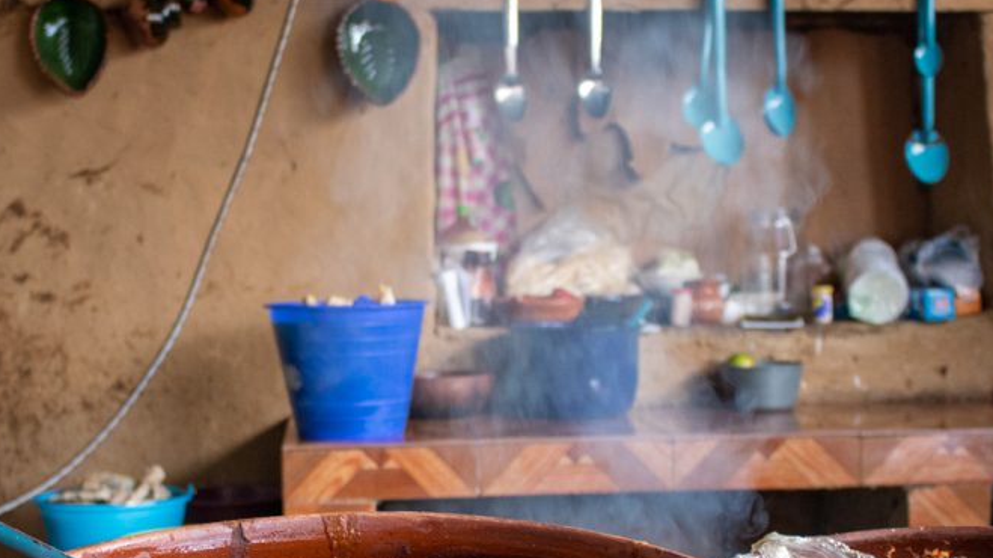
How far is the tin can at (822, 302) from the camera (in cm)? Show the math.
Opposite edges: (822, 283), (823, 325)
Actual size ≈ 16.9 cm
Size in the image = √((823 − 822)² + (325 − 283)²) = 42 px
Focal length ≈ 1110 px
Depth = focal length × actual size ÷ size in the image = 1110 × 16.9 ÷ 42 = 446.6 cm
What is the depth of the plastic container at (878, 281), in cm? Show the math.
Opposite edges: (873, 237), (873, 325)
Actual size ≈ 35.2 cm
Size in the image = 325 − 237 = 88 px
Depth = focal length × actual size ÷ size in the image = 1110 × 35.2 ÷ 88 = 444.0 cm
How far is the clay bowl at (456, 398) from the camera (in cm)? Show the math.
Opposite edges: (412, 395), (490, 395)
Actual size ≈ 27.3 cm
Size in the image = 490 − 412 = 78 px
Depth = focal length × actual size ÷ size in the image = 1110 × 27.3 ÷ 78 = 388.5 cm
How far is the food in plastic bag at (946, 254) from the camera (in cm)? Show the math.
Opposite edges: (900, 258), (980, 258)
Actual size ≈ 32.8 cm
Size in the image = 980 − 900 = 80 px
Depth = focal length × actual size ÷ size in the image = 1110 × 32.8 ÷ 80 = 455.1 cm
